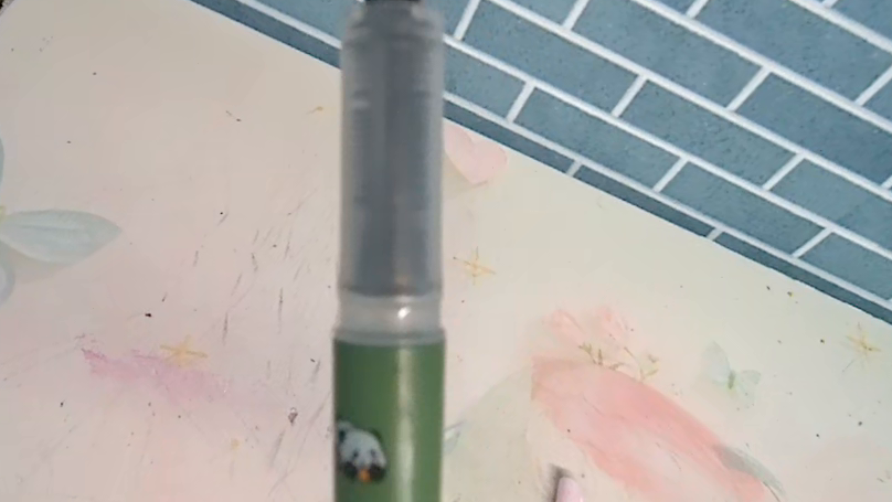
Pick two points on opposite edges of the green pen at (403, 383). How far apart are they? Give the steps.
True size: about 1.1 cm
Edge pixels: (333, 382), (443, 384)
Size in the image = sqrt((443 - 333)^2 + (384 - 382)^2) = 110 px
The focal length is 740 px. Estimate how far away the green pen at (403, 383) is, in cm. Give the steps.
Distance from the camera = focal length * true size / size in the image = 740 * 1.1 / 110 = 7.4 cm
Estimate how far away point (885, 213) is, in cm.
54.0
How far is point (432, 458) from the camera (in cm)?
7.7
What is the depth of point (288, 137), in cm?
49.2
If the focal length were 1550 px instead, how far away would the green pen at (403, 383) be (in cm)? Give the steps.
Distance from the camera = focal length * true size / size in the image = 1550 * 1.1 / 110 = 15.5 cm
